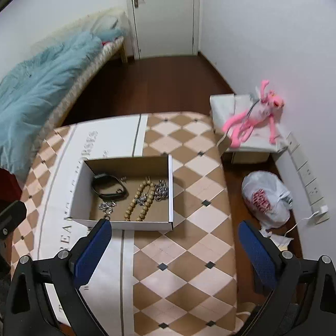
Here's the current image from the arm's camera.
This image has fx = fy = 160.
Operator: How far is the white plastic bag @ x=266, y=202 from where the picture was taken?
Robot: It's about 548 millimeters away.
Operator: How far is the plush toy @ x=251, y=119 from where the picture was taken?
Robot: It's about 735 millimeters away.
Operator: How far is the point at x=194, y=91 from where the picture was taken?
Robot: It's about 1327 millimeters away.
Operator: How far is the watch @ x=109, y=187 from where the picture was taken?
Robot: It's about 329 millimeters away.
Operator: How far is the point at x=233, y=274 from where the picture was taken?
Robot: It's about 221 millimeters away.
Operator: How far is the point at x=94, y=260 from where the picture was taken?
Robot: It's about 78 millimeters away.
